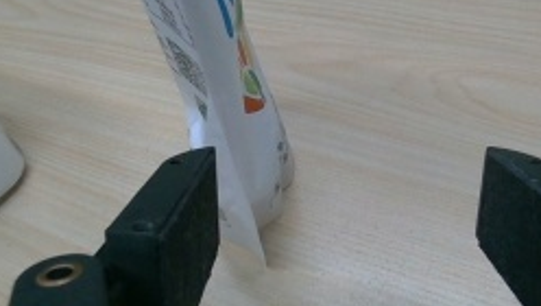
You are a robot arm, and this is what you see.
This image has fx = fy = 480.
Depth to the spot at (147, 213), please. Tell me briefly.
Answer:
Measured from the camera, the spot at (147, 213) is 7.7 cm away.
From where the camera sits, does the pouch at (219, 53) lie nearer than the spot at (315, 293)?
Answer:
yep
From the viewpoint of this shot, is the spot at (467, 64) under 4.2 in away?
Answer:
nope
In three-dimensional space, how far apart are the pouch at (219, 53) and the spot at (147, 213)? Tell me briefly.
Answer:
Between the pouch at (219, 53) and the spot at (147, 213), the distance is 6.4 cm.
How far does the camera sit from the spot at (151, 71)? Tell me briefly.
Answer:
The spot at (151, 71) sits 27.9 cm from the camera.
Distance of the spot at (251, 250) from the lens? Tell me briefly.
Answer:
Measured from the camera, the spot at (251, 250) is 18.1 cm away.
